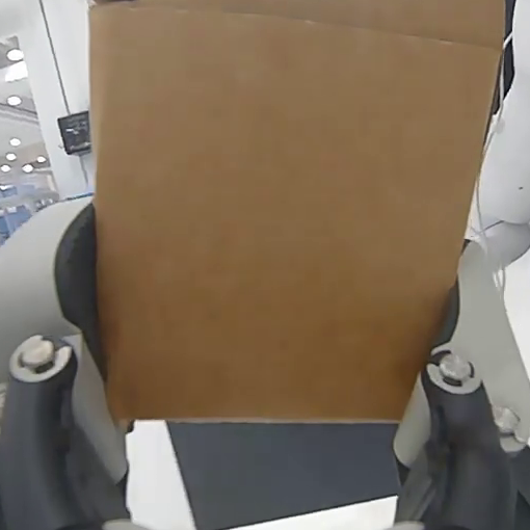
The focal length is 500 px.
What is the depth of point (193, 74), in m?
0.095
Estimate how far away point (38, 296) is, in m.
0.093
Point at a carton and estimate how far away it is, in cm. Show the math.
Location: (290, 190)
Edge pixels: (95, 205), (471, 195)
Size in the image = √((471 - 95)² + (205 - 195)²) = 376 px
Real size ≈ 7.7 cm
Depth = focal length · real size / size in the image = 500 · 7.7 / 376 = 10.2 cm
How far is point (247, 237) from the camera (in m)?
0.102
